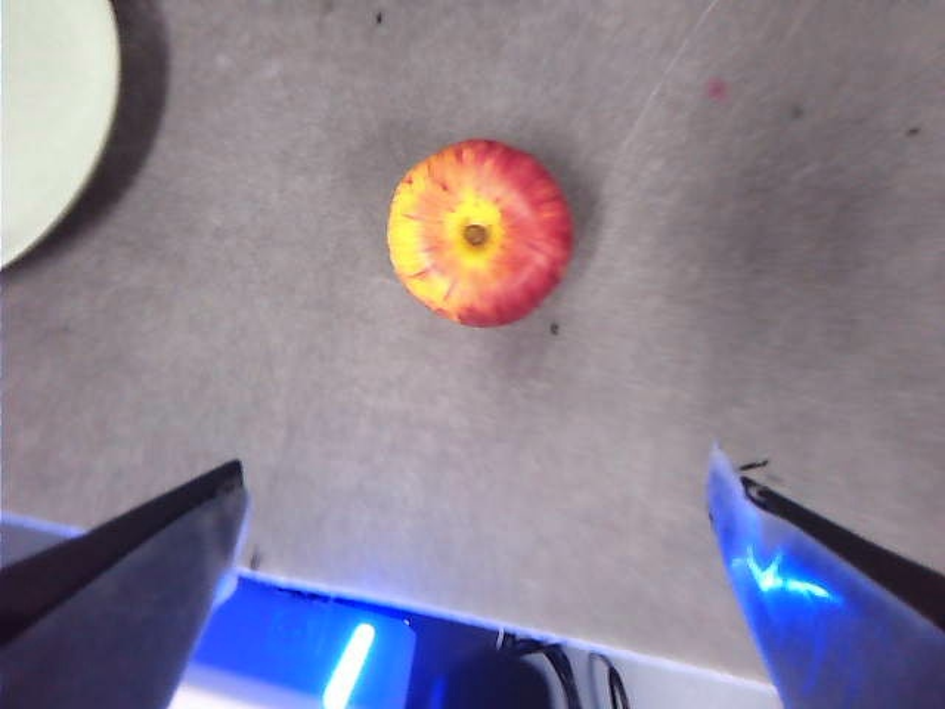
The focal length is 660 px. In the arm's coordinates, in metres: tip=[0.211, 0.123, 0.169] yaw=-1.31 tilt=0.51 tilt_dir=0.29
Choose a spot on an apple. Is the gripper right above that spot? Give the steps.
Apple: at (480, 217)
Going straight down, the gripper lands at: (485, 463)
Gap right in the picture ≈ -0.002 m
Gap up in the picture ≈ 0.090 m
Picture right, in the arm's axes = (cos(yaw), sin(yaw)) = (cos(-1.31), sin(-1.31)) = (0.258, -0.966)
Picture up, in the arm's axes = (-sin(yaw), cos(yaw)) = (0.966, 0.258)
Move = gap right * picture right + gap up * picture up = -0.002 * (0.258, -0.966) + 0.090 * (0.966, 0.258) = (0.086, 0.025) m
Target = tip + move = (0.211, 0.123) + (0.086, 0.025) = (0.297, 0.148) m
Distance to move = sqrt(0.086^2 + 0.025^2) = 0.090 m
Lined up (within 0.02 m)? 0.090 >= 0.02, so no
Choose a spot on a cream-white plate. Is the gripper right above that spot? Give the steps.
Cream-white plate: at (61, 43)
Going straight down, the gripper lands at: (485, 463)
Gap right in the picture ≈ -0.199 m
Gap up in the picture ≈ 0.191 m
Picture right, in the arm's axes = (cos(yaw), sin(yaw)) = (cos(-1.31), sin(-1.31)) = (0.258, -0.966)
Picture up, in the arm's axes = (-sin(yaw), cos(yaw)) = (0.966, 0.258)
Move = gap right * picture right + gap up * picture up = -0.199 * (0.258, -0.966) + 0.191 * (0.966, 0.258) = (0.133, 0.242) m
Target = tip + move = (0.211, 0.123) + (0.133, 0.242) = (0.344, 0.365) m
Distance to move = sqrt(0.133^2 + 0.242^2) = 0.276 m
Lined up (within 0.02 m)? 0.276 >= 0.02, so no
